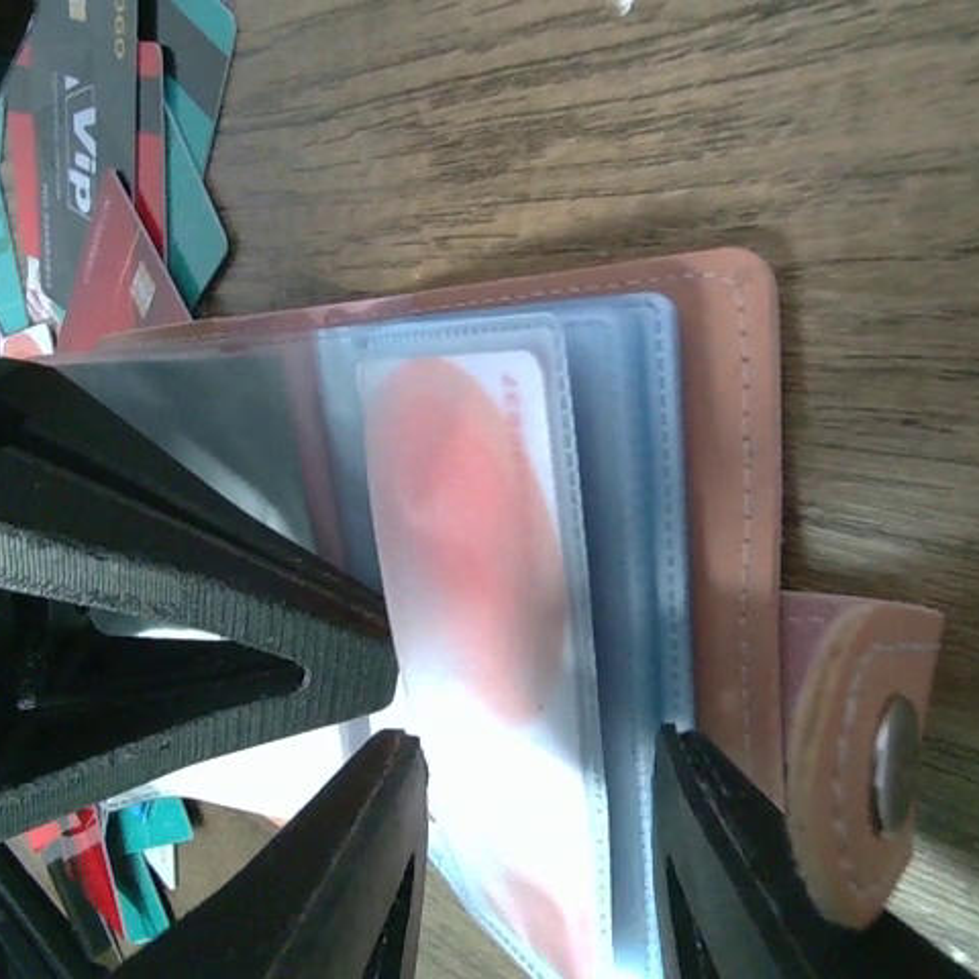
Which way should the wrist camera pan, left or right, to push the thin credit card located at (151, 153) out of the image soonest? right
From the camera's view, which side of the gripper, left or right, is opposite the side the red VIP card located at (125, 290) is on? right
